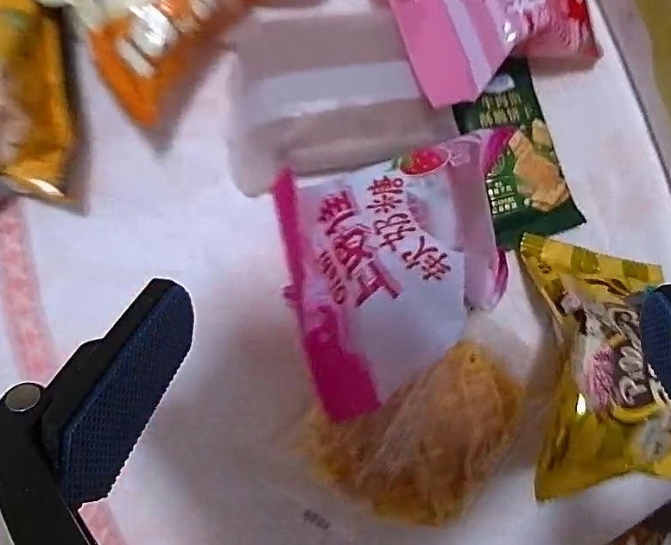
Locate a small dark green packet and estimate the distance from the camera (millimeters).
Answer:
(519, 159), 248 millimeters

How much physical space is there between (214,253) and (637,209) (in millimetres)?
223

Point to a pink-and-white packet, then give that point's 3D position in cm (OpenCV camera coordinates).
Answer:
(383,271), at (1.7, 0.0, 19.2)

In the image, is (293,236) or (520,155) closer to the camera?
(293,236)

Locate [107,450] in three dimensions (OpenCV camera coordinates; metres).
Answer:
(-0.041, 0.034, 0.085)

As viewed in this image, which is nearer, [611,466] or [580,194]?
[611,466]

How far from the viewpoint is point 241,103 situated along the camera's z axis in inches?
8.87

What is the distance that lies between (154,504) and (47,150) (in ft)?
0.51

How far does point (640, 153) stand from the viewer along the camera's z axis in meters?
0.26

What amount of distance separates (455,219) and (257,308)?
94 mm

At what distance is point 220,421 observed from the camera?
8.76 inches

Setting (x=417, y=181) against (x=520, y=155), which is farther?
(x=520, y=155)

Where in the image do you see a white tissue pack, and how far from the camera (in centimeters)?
(332, 98), 20.9 centimeters

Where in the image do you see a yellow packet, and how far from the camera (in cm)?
(601,366), 18.4 cm

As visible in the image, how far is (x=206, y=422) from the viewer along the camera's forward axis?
222 mm

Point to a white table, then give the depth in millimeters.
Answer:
[212, 511], 215 millimeters

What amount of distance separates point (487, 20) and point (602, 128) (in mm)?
110

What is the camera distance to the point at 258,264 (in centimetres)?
23.4

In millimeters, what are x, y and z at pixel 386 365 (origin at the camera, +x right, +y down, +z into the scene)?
(17, 34, 189)

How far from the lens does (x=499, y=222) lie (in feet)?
0.80

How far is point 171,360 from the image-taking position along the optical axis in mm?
111

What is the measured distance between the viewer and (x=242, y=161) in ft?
0.75
